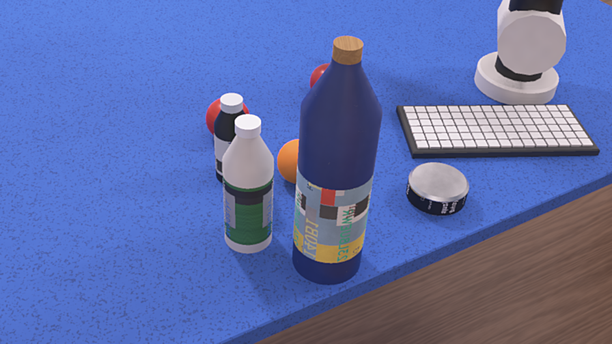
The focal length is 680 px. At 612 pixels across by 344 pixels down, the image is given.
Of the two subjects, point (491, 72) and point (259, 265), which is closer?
point (259, 265)

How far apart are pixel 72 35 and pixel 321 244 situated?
75.9 cm

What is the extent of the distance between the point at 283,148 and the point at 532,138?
16.07 inches

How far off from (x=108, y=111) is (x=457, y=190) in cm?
56.7

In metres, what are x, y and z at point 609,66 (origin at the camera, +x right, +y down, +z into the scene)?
(0.583, -0.203, 1.297)

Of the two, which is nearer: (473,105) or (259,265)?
(259,265)

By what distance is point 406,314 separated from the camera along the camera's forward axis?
1877 mm

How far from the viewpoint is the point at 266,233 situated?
0.861 m

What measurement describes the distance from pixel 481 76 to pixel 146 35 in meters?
0.632

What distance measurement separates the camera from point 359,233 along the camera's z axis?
79.9 cm

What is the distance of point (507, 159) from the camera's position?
1052 mm

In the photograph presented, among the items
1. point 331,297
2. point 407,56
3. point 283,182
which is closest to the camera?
point 331,297

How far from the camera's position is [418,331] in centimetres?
183.3

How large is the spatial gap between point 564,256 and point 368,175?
1.546 meters

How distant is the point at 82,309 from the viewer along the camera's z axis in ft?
2.579

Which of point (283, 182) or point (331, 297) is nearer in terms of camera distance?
point (331, 297)

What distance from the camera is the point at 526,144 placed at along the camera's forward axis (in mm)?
1057

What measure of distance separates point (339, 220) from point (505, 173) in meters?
0.373

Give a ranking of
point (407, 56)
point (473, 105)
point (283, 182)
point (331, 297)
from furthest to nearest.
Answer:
point (407, 56)
point (473, 105)
point (283, 182)
point (331, 297)

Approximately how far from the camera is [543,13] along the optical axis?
3.546 ft

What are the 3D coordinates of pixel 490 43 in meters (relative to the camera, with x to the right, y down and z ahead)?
(0.367, -0.256, 1.345)

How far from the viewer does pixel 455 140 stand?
3.474 ft

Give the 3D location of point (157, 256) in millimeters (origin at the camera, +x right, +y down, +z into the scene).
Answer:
(-188, 108, 856)
